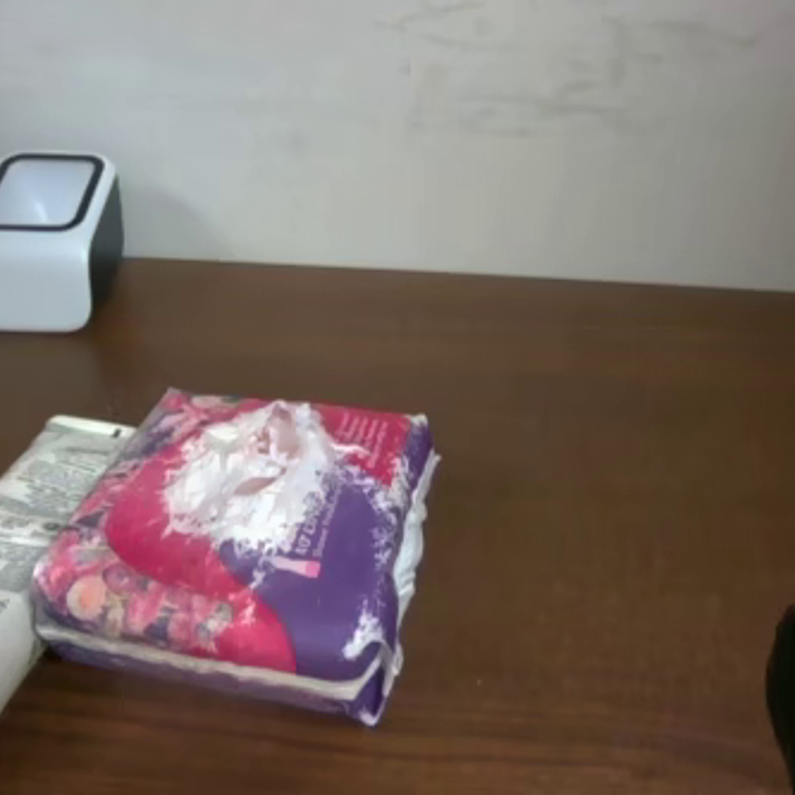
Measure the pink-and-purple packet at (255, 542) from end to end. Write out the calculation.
Physical size ≈ 12.6 cm
Edges: (78, 509), (413, 573)
Apparent size = √((413 − 78)² + (573 − 509)²) = 341 px
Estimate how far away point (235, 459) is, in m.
0.298
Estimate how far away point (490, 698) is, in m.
0.286
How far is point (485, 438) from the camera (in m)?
0.432
